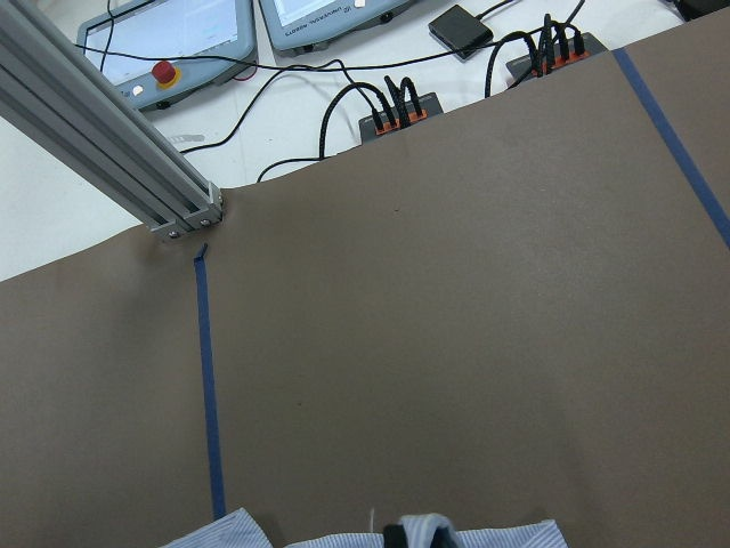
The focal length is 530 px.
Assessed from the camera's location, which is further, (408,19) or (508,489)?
(408,19)

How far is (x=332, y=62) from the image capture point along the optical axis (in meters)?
0.687

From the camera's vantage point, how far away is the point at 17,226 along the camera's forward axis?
73.4 centimetres

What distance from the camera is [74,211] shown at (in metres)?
0.714

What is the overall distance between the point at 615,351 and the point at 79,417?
0.429 metres

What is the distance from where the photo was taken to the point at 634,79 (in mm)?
428

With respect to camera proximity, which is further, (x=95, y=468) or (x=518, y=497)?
(x=95, y=468)

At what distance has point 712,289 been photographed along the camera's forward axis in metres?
0.347

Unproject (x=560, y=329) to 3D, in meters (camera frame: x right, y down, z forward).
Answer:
(0.135, 0.040, 0.365)

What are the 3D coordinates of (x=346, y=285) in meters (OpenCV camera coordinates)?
(-0.016, 0.011, 0.428)

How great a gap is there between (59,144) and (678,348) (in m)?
0.443

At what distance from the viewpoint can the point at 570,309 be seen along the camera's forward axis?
0.369 meters

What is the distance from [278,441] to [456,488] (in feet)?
0.438

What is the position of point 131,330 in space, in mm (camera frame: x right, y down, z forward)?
(-210, 52, 472)

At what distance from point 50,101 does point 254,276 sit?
0.196 meters

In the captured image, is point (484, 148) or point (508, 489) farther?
point (484, 148)

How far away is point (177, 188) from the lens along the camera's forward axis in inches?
17.47

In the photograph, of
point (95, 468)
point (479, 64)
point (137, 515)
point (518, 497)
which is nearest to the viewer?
point (518, 497)

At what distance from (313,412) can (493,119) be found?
0.285 m

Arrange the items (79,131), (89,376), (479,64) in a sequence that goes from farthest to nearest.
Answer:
(479,64) > (89,376) > (79,131)

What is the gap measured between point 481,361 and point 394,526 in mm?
217

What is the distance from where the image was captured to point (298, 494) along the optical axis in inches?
14.61

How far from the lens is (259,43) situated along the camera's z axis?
73.7cm
